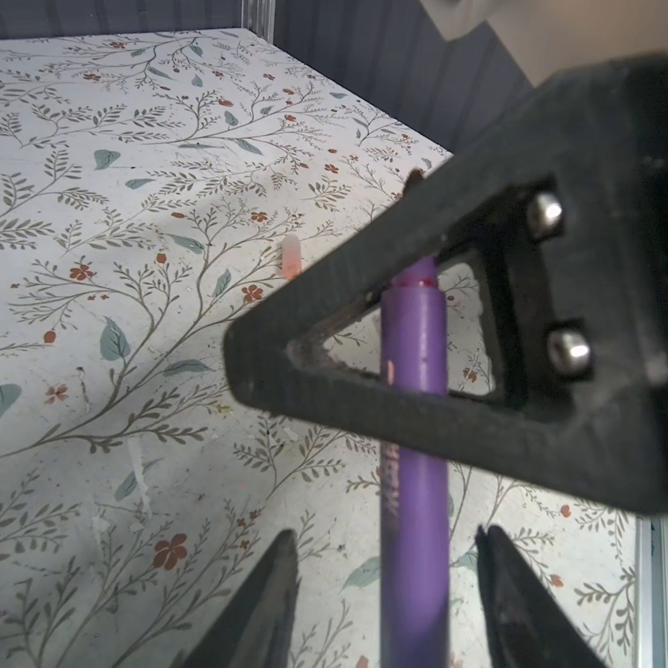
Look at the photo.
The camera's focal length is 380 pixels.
* **the slim purple marker pen at (415, 562) separation from fingertips:** 1.6 centimeters
